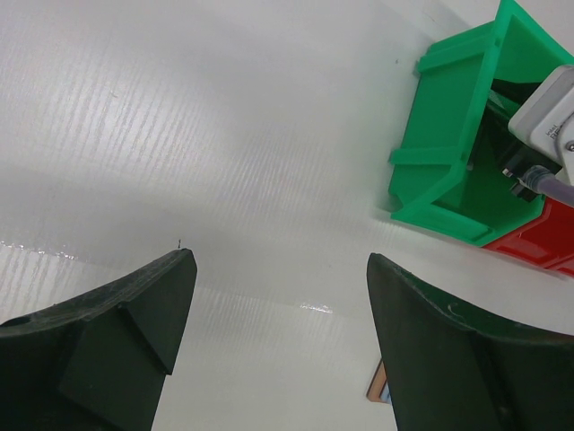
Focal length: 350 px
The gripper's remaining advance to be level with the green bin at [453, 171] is 10.9 centimeters.
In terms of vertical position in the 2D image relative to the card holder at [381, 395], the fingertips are further up.
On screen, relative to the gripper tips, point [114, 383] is lower.
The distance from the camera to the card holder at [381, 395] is 35.5 centimeters.
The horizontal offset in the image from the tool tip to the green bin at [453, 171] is 12.3 centimeters right.
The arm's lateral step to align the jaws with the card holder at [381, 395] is 9.7 centimeters right.
